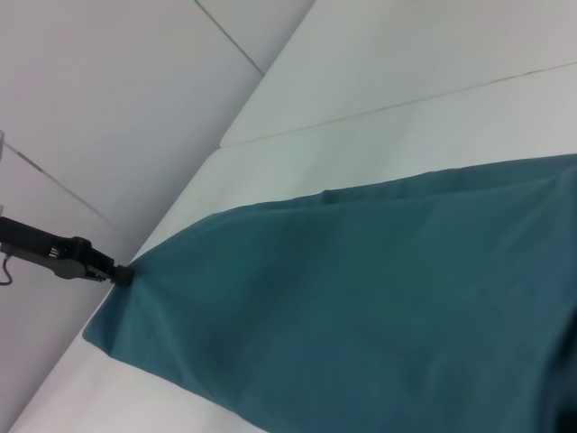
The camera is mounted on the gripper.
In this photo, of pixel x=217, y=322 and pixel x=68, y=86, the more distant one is pixel x=68, y=86.
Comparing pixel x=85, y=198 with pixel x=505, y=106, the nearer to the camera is pixel x=505, y=106.
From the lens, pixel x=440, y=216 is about 40.9 cm away.
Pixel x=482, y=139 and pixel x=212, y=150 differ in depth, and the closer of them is pixel x=482, y=139.
